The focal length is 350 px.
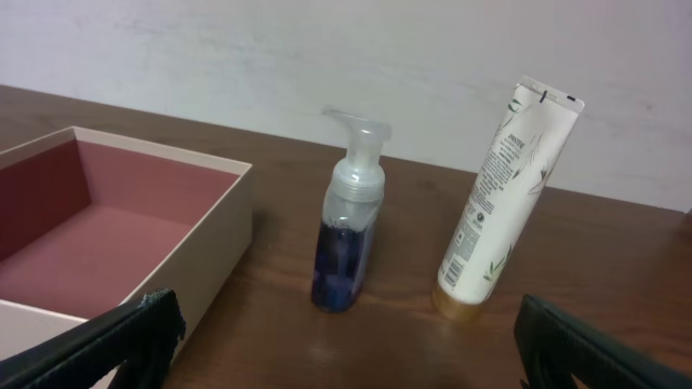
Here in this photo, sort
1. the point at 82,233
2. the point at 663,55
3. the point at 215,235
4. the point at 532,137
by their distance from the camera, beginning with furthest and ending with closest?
the point at 663,55
the point at 82,233
the point at 215,235
the point at 532,137

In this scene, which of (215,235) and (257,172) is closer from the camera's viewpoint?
(215,235)

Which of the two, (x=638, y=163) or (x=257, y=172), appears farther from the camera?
(x=638, y=163)

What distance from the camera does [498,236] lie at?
0.896ft

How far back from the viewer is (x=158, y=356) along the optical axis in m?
0.09

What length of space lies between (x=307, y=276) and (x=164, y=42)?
474mm

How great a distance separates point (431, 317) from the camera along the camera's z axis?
12.53 inches

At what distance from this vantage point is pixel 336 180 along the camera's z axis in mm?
263

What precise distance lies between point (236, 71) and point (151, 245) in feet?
1.12

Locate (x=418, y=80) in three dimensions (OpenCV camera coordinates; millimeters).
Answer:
(117, -173, 538)

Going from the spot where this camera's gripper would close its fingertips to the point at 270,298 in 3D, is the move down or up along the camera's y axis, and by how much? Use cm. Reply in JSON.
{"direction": "down", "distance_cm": 5.9}

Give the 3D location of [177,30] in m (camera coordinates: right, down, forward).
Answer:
(-0.264, -0.259, 0.556)

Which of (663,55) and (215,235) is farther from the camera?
(663,55)

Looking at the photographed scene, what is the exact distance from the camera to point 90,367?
0.213 ft

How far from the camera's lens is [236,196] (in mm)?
298

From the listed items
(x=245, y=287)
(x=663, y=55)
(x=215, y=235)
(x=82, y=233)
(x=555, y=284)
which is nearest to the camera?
(x=215, y=235)

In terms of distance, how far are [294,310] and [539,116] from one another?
0.24 meters

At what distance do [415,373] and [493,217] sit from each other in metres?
0.13

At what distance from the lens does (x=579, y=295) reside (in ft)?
1.23

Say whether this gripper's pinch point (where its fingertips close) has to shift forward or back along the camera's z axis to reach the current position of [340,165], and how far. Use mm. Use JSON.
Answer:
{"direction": "forward", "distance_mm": 174}

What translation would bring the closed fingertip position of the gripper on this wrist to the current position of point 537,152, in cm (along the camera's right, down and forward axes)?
(13.3, -6.2, 14.3)

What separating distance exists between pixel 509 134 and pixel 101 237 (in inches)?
15.08

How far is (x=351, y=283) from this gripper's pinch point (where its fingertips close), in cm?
20.8

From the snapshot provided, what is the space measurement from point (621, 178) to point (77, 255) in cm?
75.7

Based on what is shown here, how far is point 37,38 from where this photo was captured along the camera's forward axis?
600mm

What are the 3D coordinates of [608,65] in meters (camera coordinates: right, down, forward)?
(0.378, -0.182, 0.495)

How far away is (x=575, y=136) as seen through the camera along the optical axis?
21.83 inches
